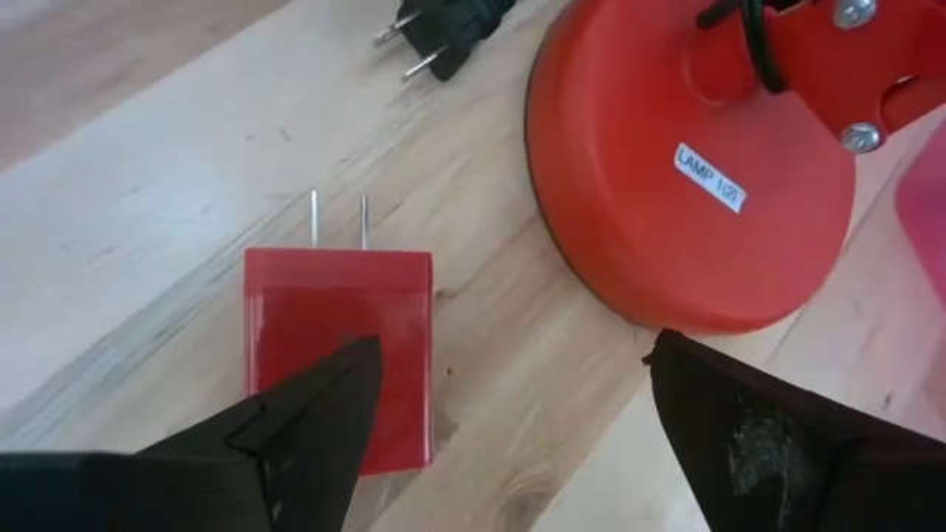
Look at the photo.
The red block at (330,296) sits 1.9 inches from the gripper's fingertips.
